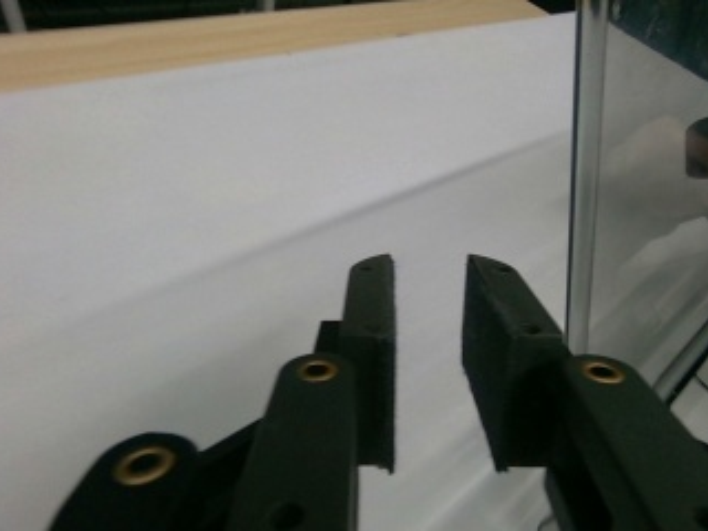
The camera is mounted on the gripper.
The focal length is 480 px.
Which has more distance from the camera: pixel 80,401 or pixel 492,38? pixel 492,38
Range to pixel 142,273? about 19.2 cm
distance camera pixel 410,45 about 37.2 cm
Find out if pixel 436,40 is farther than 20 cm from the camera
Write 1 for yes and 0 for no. 1
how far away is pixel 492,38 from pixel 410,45 about 9.2 cm
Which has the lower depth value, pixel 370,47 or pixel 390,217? pixel 390,217
